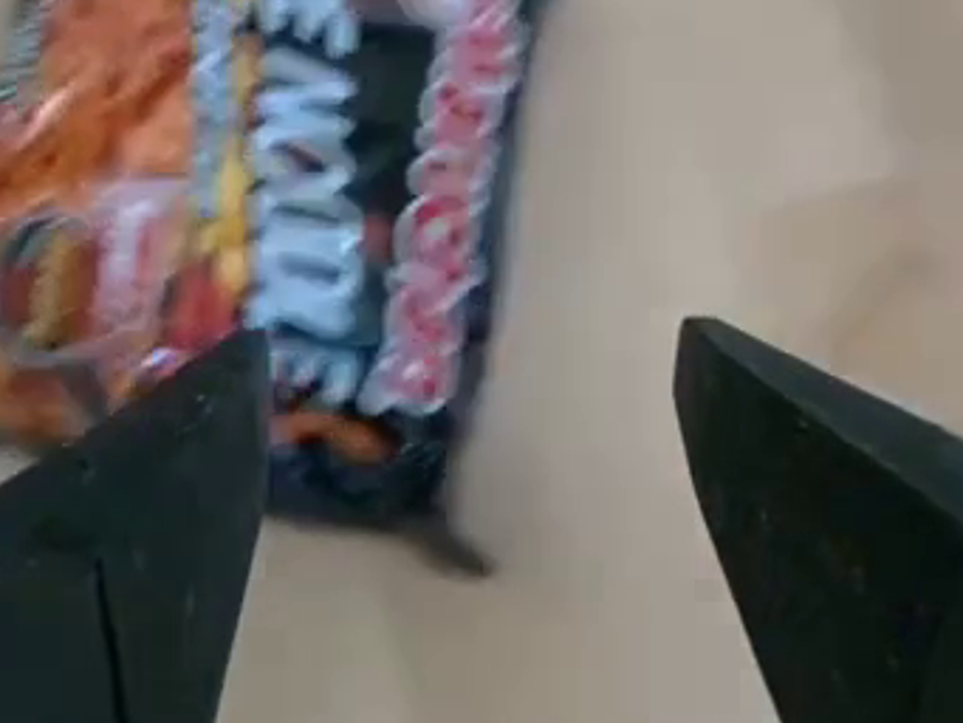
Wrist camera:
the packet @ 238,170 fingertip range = 7 cm.
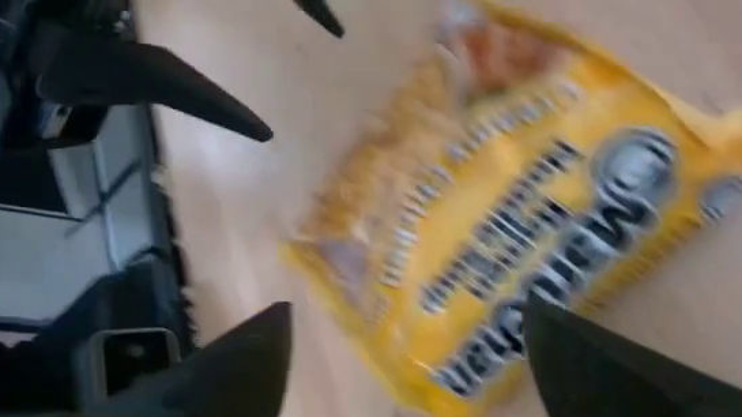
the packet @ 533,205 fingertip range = 6 cm.
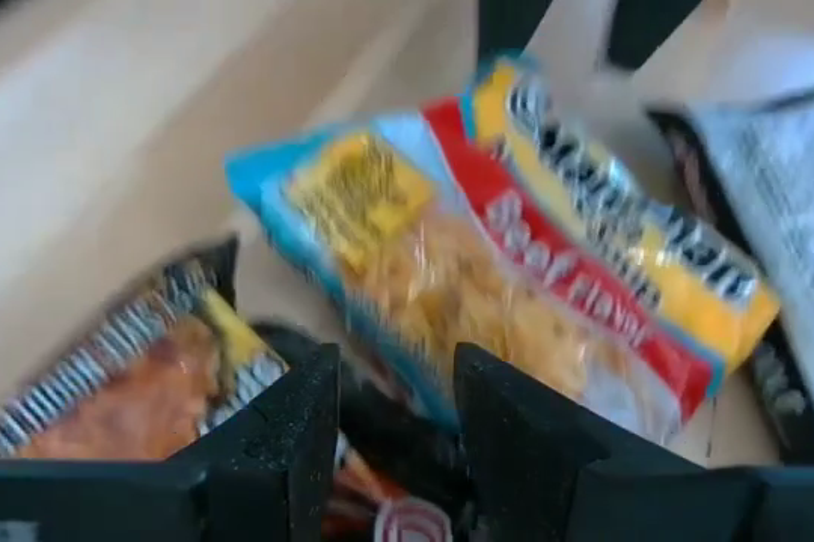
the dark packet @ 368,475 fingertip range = 3 cm.
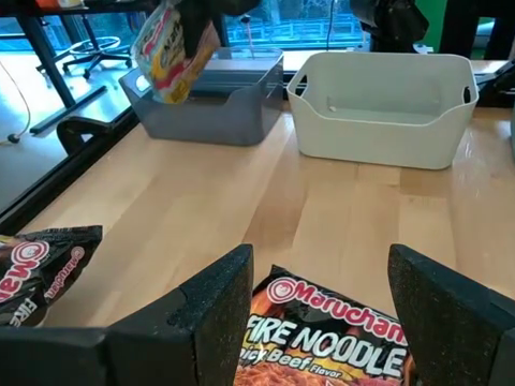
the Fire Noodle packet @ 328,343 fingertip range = 13 cm.
